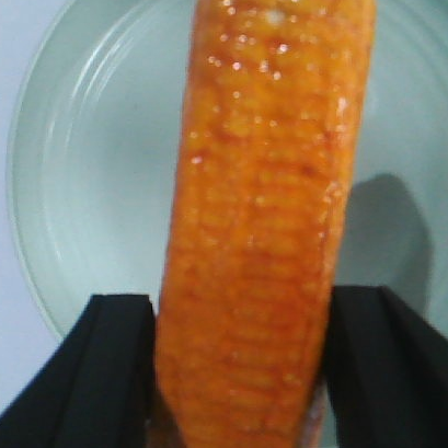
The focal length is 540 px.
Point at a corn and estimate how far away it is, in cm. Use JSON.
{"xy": [282, 36], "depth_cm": 9.0}
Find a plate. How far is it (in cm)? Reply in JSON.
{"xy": [447, 203], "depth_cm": 19.0}
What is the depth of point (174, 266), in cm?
9.8
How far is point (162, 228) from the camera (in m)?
0.22
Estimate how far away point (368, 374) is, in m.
0.09
